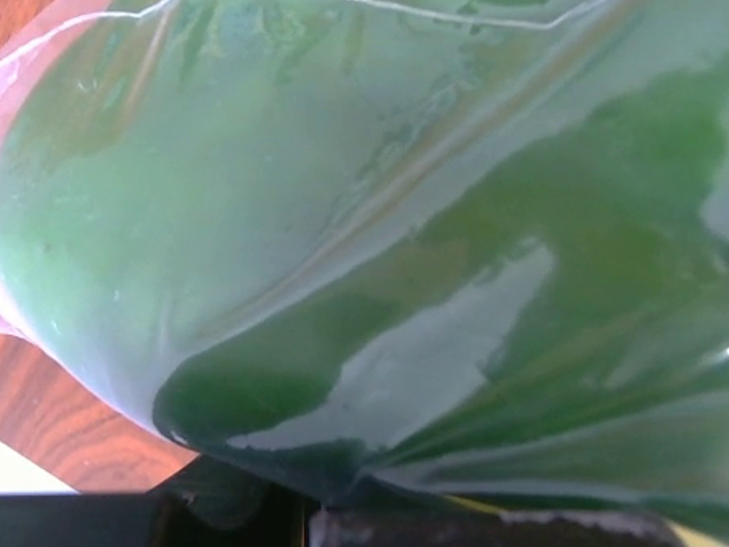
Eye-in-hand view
What's the depth to point 620,254? -> 6.1 cm
What's the camera depth reading for point 509,115? -> 6.5 cm
Checking: how far is point 630,127 from my camera right now? -> 6.1 cm
how far is it point 267,343 to point 221,436 -> 1.4 cm
How much distance lies between point 111,283 and point 620,254, point to point? -> 5.8 cm
Checking: how far is point 166,351 from point 509,115? -> 4.7 cm
